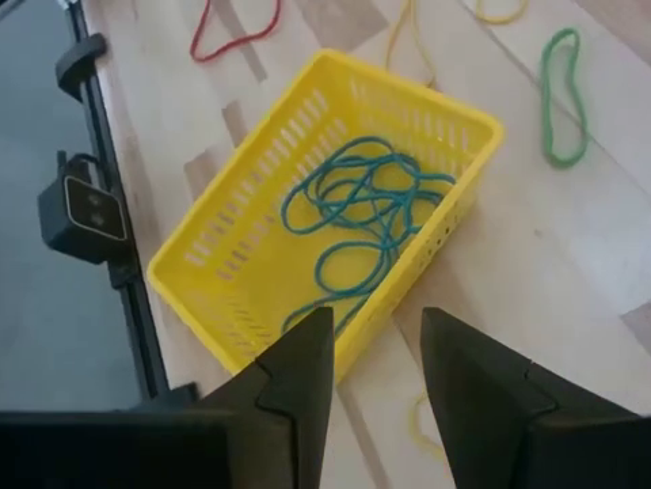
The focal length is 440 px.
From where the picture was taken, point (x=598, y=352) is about 19 cm away.
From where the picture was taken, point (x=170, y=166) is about 33 cm away.
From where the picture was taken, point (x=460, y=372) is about 8 cm away.
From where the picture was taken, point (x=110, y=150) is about 37 cm away.
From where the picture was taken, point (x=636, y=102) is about 22 cm away.
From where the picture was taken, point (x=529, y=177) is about 23 cm away.
